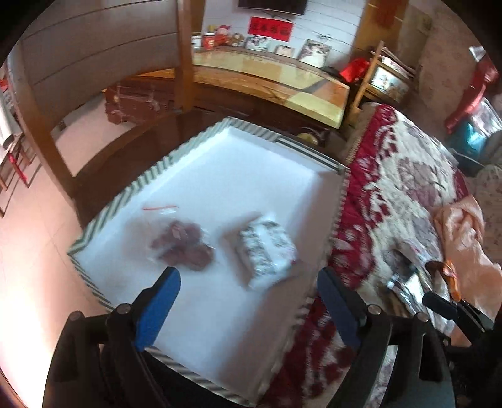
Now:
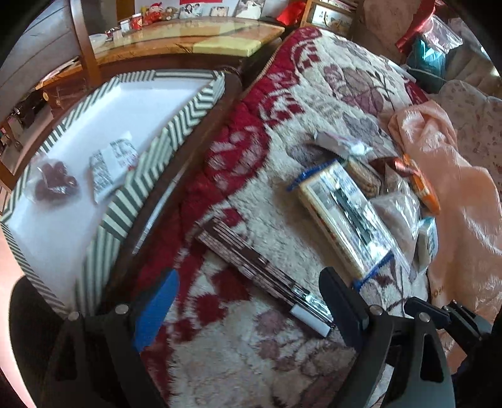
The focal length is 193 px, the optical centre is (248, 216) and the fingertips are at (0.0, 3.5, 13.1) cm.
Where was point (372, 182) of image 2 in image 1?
[429, 287]
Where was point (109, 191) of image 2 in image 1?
[271, 282]
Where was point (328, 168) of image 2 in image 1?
[411, 279]
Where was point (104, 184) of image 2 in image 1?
[266, 273]
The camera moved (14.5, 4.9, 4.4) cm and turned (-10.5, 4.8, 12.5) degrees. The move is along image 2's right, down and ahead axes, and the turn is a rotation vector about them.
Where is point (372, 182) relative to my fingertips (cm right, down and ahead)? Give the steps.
Match in image 1: (429, 287)
Lens distortion: too large to triangulate
Depth ≈ 17.6 cm
Right of the camera ≈ 13.4 cm
Down from the camera ≈ -3.7 cm
From the fingertips = (right, down, depth) - fingertips = (13.4, -3.7, 17.6) - (0.0, 3.5, 13.1) = (13.4, -7.2, 4.5) cm
Is that point where the fingertips would close? no
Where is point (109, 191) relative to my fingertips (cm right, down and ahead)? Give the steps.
Match in image 1: (271, 282)
Lens distortion: too large to triangulate
Depth ≈ 14.5 cm
Right of the camera ≈ -12.9 cm
Down from the camera ≈ -2.3 cm
From the fingertips = (right, down, depth) - fingertips = (-12.9, -2.3, 14.5) - (0.0, 3.5, 13.1) = (-12.9, -5.8, 1.4) cm
Is that point where the fingertips would close? no
